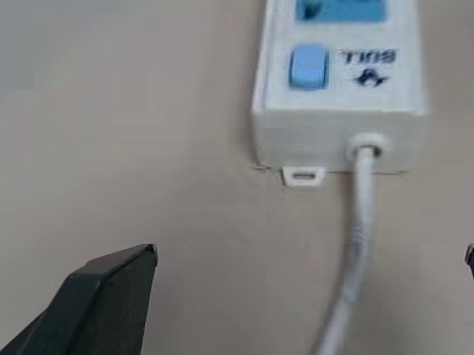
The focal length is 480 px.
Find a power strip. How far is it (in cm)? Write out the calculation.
Location: (340, 82)
Edges: (259, 60), (421, 60)
Apparent span = 421 - 259 = 162 px
Actual span ≈ 5.5 cm
Depth = focal length * actual span / apparent span = 480 * 5.5 / 162 = 16.3 cm
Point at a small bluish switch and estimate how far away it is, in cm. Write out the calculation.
Location: (310, 56)
Edges: (290, 65), (327, 69)
Apparent span = sqrt((327 - 290)^2 + (69 - 65)^2) = 37 px
Actual span ≈ 1.2 cm
Depth = focal length * actual span / apparent span = 480 * 1.2 / 37 = 15.6 cm
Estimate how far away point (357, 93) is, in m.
0.154
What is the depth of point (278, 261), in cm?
16.4
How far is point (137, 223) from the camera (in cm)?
17.5
